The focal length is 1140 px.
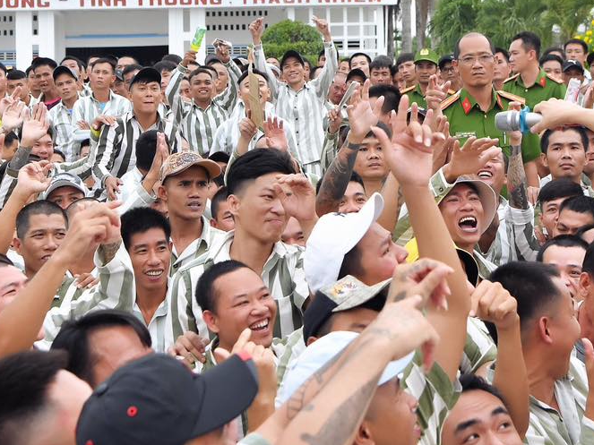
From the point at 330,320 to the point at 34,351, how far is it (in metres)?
0.81

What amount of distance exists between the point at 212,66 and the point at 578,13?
1897 cm

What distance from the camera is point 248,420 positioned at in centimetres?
338

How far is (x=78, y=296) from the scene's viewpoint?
5272mm

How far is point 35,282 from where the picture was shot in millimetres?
3585

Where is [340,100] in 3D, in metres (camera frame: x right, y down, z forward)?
(0.47, -1.32, 12.27)

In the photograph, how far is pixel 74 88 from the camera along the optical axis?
11.9 m

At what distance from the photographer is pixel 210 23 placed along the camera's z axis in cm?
3564

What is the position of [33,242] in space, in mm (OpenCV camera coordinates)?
(-1268, 92, 5602)

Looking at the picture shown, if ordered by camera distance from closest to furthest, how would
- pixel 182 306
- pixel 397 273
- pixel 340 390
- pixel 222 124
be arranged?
1. pixel 340 390
2. pixel 397 273
3. pixel 182 306
4. pixel 222 124

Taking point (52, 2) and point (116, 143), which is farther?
point (52, 2)

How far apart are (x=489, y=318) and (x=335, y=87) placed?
33.6ft

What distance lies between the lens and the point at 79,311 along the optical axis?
506 cm

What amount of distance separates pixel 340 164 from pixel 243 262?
1.48m

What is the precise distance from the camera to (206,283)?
433 cm

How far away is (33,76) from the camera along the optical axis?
12379 millimetres

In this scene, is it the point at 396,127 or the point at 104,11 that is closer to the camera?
the point at 396,127

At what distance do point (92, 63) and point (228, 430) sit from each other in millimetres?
9637

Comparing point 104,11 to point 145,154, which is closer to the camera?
point 145,154

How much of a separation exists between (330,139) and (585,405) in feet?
18.9

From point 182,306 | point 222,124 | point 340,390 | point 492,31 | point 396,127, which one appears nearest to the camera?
point 340,390

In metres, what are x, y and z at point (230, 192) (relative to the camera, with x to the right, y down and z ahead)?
(-0.31, -0.14, 5.39)

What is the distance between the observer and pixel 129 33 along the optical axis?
3643cm
